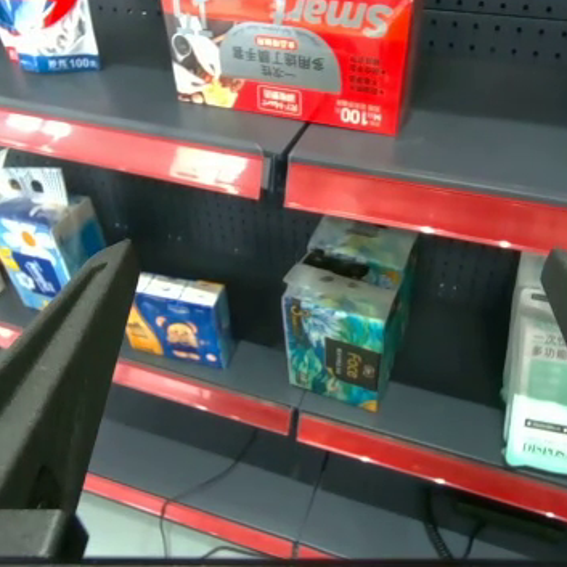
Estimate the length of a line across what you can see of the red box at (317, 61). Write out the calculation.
Physical size ≈ 23.0 cm
Edges: (174, 61), (411, 61)
Size in pixels = 411 - 174 = 237 px
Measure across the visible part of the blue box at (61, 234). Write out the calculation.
Physical size ≈ 14.6 cm
Edges: (3, 262), (96, 218)
Size in pixels = √((96 - 3)² + (262 - 218)²) = 103 px
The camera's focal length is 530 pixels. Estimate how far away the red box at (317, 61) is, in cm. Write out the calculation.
Depth = focal length × physical size / size in pixels = 530 × 23.0 / 237 = 51.4 cm
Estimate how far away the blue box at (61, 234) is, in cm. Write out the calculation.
Depth = focal length × physical size / size in pixels = 530 × 14.6 / 103 = 75.1 cm
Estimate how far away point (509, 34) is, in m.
0.597
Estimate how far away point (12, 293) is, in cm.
85.6
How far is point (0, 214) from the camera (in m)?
0.726
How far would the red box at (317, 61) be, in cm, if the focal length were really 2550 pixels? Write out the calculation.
Depth = focal length × physical size / size in pixels = 2550 × 23.0 / 237 = 247.5 cm
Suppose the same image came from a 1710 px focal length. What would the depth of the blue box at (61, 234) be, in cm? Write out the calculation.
Depth = focal length × physical size / size in pixels = 1710 × 14.6 / 103 = 242.4 cm
